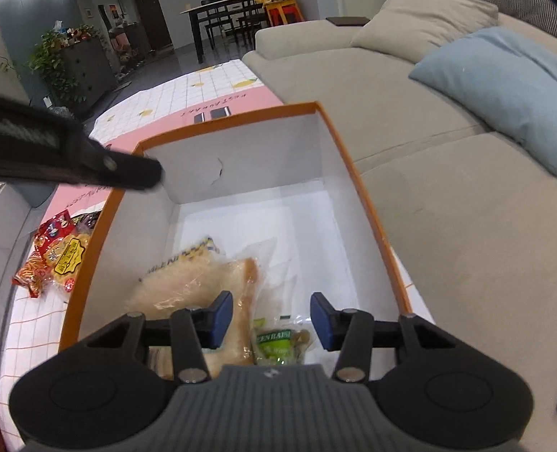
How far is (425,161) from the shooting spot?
34.1cm

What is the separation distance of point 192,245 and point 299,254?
127mm

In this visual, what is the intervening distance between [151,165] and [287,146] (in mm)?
231

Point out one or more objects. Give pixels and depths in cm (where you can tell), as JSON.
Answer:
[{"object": "clear bread bag", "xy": [201, 279]}, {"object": "small green snack pack", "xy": [280, 345], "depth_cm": 18.3}, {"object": "beige sofa", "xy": [438, 171], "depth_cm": 32.2}]

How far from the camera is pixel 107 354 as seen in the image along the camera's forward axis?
5.4cm

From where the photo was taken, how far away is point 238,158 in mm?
312

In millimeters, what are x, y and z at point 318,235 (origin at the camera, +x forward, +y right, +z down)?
(288, 43, 10)

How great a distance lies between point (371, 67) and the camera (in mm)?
607

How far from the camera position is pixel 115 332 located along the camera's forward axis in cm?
6.8

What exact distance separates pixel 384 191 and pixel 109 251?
313mm

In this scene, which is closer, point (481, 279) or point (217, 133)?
point (481, 279)

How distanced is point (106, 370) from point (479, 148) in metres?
0.499

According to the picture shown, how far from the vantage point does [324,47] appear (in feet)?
2.774

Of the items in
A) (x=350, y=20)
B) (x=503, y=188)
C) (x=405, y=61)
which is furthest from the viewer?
(x=350, y=20)

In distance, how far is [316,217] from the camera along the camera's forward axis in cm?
30.3

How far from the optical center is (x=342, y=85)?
0.547m

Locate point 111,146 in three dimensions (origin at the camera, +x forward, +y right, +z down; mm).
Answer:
(561, -419, -203)

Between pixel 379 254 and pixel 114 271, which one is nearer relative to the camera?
pixel 379 254
